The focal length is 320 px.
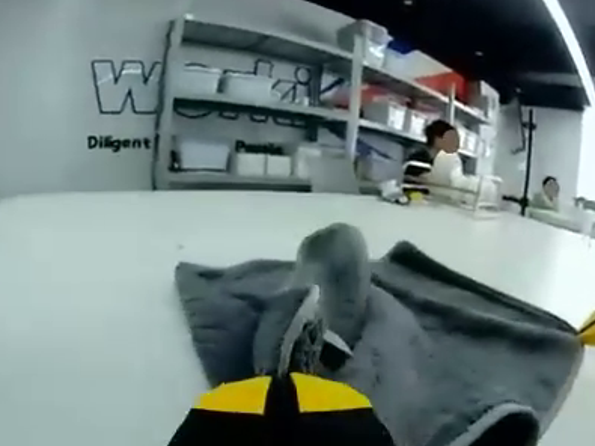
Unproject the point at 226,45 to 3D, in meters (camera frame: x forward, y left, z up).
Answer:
(2.457, 0.598, 1.567)

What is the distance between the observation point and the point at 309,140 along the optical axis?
10.454ft

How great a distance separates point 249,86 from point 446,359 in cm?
253.0

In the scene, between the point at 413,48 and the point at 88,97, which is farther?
the point at 413,48

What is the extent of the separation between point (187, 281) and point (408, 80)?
3.369 m

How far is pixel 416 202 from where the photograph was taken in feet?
4.465

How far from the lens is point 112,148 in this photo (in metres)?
2.207

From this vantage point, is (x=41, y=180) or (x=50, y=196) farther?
(x=41, y=180)

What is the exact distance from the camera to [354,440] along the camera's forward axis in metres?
0.069

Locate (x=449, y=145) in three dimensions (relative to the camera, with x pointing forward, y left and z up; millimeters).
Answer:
(2113, -1120, 576)

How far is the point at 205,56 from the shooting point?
8.057ft

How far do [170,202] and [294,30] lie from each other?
9.302 feet

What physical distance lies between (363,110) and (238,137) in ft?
4.515

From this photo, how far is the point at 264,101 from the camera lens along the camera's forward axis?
231.3cm

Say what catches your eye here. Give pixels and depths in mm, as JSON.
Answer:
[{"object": "grey towel", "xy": [424, 327], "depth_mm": 263}, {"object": "white table", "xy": [17, 327], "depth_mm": 177}]

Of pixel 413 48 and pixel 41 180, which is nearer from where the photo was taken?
pixel 41 180

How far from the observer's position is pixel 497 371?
0.194 metres

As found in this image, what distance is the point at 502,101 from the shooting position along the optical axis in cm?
501.9
